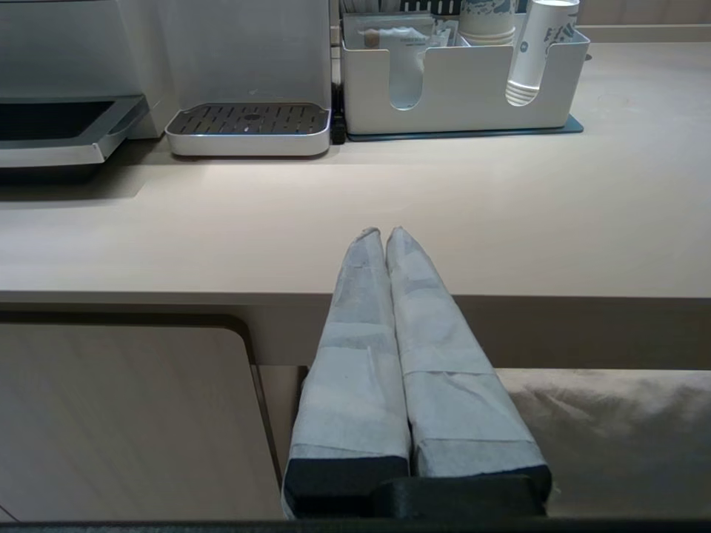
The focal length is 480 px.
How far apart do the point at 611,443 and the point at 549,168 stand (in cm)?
42.2

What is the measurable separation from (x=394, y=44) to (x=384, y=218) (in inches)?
8.34

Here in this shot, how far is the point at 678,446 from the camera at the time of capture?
68.9cm

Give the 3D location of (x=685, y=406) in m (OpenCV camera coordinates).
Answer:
(0.455, 0.194, 0.674)

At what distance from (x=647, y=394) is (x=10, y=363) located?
0.774 metres

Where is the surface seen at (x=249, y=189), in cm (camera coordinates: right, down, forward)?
(-11.2, -8.0, 50.3)

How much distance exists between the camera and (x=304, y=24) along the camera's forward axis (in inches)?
21.53

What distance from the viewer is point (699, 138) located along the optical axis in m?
0.596

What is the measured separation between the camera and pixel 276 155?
548 mm

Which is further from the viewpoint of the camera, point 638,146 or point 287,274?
point 638,146

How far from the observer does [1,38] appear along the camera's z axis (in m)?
0.502

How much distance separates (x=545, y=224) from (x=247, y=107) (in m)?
0.377

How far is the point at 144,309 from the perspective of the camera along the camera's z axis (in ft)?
1.317

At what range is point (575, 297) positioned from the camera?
38.0 cm

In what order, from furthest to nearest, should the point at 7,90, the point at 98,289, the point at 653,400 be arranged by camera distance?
the point at 653,400 > the point at 7,90 > the point at 98,289

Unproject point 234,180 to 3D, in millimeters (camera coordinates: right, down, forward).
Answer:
(-131, -91, 517)

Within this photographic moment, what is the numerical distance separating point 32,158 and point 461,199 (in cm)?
41.7

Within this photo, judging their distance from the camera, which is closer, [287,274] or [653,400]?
[287,274]

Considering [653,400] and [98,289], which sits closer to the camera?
[98,289]

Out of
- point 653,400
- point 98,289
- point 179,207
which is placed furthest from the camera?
point 653,400

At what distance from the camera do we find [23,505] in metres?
0.648

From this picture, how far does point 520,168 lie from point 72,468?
2.074ft

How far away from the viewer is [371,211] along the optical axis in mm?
471
